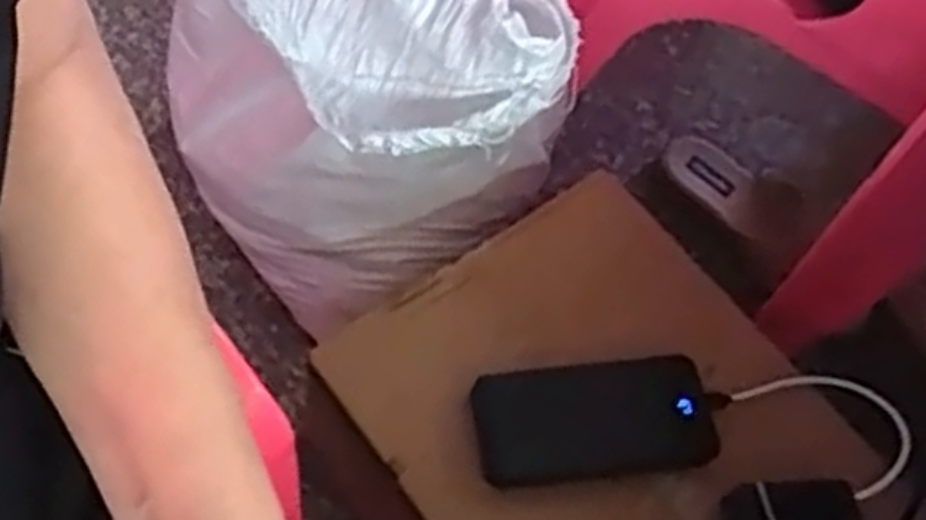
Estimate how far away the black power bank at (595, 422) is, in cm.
74.7
